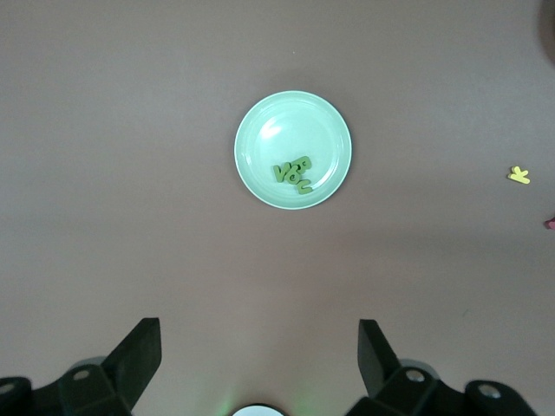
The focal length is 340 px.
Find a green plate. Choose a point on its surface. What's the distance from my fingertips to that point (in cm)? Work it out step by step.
Where the fingertips would meet: pixel (259, 338), depth: about 16.4 cm
Green plate: pixel (293, 125), depth: about 58.3 cm
Ahead = object depth - fingertip depth = 58.3 - 16.4 = 41.9 cm
Right of the fingertips: about 3.3 cm
Down from the fingertips: about -21.2 cm
Straight-line distance = sqrt(ahead^2 + right^2 + down^2) = sqrt(41.9^2 + 3.3^2 + (-21.2)^2) = 47.1 cm
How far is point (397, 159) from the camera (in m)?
0.586
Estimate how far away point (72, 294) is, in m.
0.690
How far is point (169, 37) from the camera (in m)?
0.572
